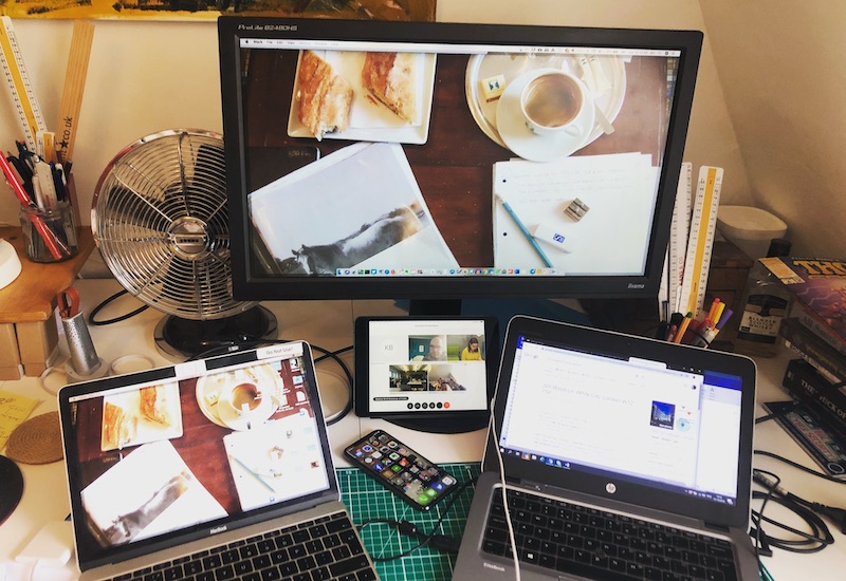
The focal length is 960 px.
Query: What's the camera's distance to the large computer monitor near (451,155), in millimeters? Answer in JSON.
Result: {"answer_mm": 1168}
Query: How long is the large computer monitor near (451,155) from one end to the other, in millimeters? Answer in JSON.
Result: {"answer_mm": 550}
